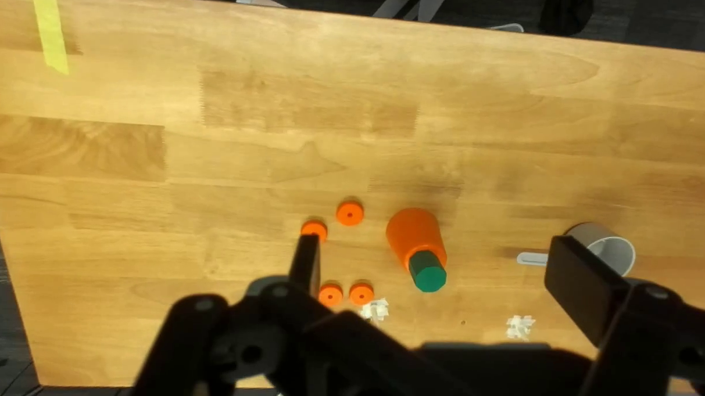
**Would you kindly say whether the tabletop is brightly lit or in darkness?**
Brightly lit

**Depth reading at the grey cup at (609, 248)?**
Close to 622 mm.

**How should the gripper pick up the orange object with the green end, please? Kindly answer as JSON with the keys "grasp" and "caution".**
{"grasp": "close the fingers gently around the sides of the orange body", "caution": "avoid knocking the small orange discs nearby"}

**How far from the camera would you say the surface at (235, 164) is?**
Looks like 559 mm.

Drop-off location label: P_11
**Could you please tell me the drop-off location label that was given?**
P_11

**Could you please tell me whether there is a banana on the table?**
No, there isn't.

